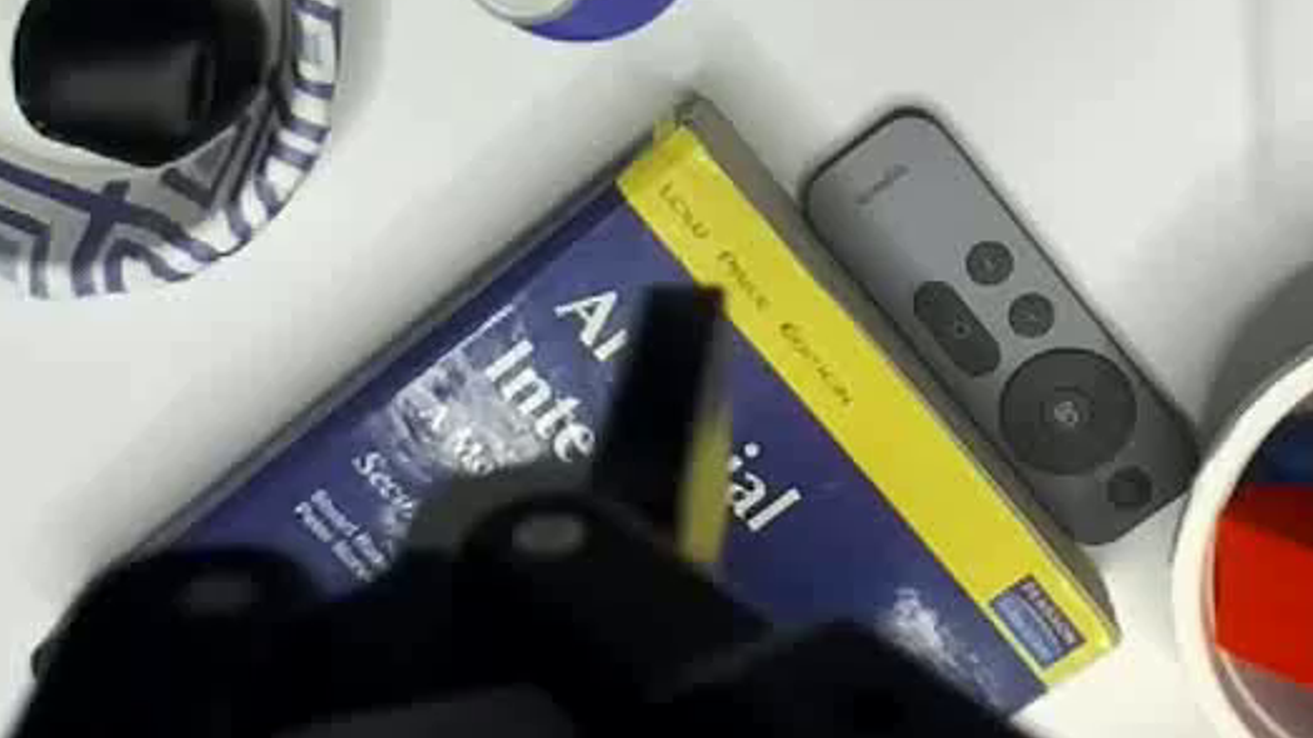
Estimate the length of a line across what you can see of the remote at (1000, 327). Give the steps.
Physical size ~ 14.0 cm
Endpoints: (851, 145), (1151, 513)
Apparent size = sqrt((1151 - 851)**2 + (513 - 145)**2) = 475 px
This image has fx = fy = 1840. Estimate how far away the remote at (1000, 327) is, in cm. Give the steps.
Distance = focal length * physical size / apparent size = 1840 * 14.0 / 475 = 54.2 cm
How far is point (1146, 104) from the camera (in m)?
0.509
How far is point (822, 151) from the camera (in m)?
0.515
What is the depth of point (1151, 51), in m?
0.505
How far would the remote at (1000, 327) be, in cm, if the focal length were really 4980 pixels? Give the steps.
Distance = focal length * physical size / apparent size = 4980 * 14.0 / 475 = 146.8 cm
